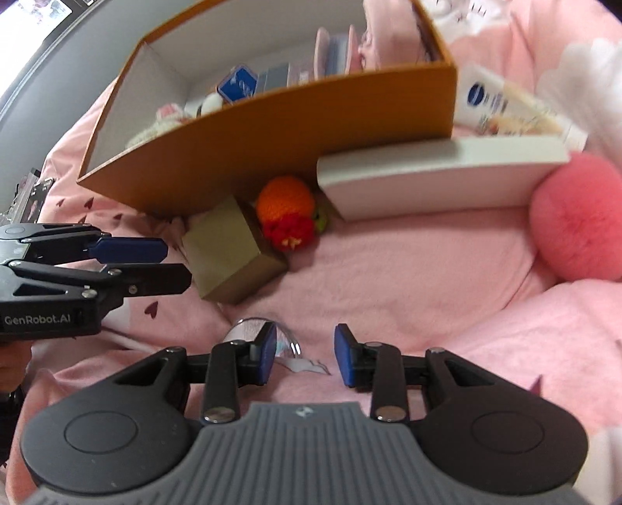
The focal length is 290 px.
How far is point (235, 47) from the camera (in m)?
0.285
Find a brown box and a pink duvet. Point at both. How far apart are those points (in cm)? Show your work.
Brown box: at (232, 260), depth ≈ 19.6 cm
Pink duvet: at (463, 282), depth ≈ 16.1 cm
Offset across the image ≈ 14.8 cm
Depth offset = 19.6 − 16.1 = 3.5 cm
Straight-line distance = √(offset across the image² + depth offset²) = √(14.8² + 3.5²) = 15.2 cm
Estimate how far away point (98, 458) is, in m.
0.035
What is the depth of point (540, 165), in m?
0.117
